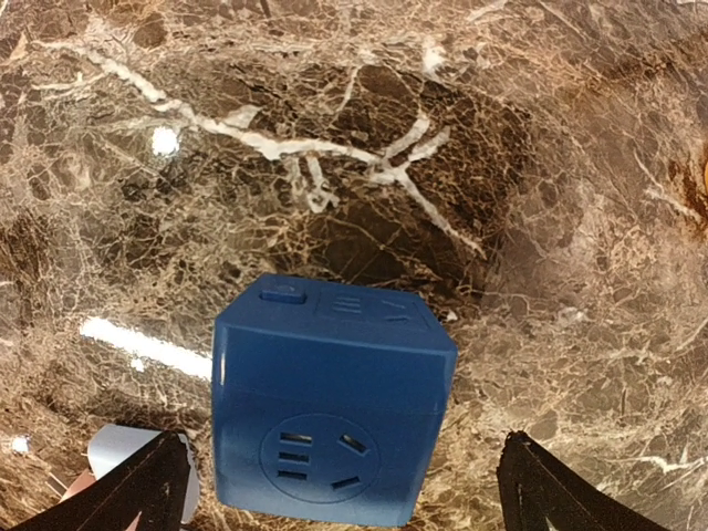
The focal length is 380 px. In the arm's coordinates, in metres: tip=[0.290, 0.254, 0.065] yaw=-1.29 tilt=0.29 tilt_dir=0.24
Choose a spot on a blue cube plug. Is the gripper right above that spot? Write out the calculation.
Blue cube plug: pixel (333, 381)
Spot straight below the gripper: (345, 458)
Error right in the image ≈ -0.003 m
Error up in the image ≈ 0.027 m
Image right, in the arm's axes = (cos(yaw), sin(yaw)) = (cos(-1.29), sin(-1.29)) = (0.277, -0.961)
Image up, in the arm's axes = (-sin(yaw), cos(yaw)) = (0.961, 0.277)
Move = error right * image right + error up * image up = -0.003 * (0.277, -0.961) + 0.027 * (0.961, 0.277) = (0.025, 0.010) m
Goal = tip + move = (0.290, 0.254) + (0.025, 0.010) = (0.315, 0.264) m
Length of the move = sqrt(0.025^2 + 0.010^2) = 0.027 m
Lined up (within 0.02 m)? 0.027 >= 0.02, so no
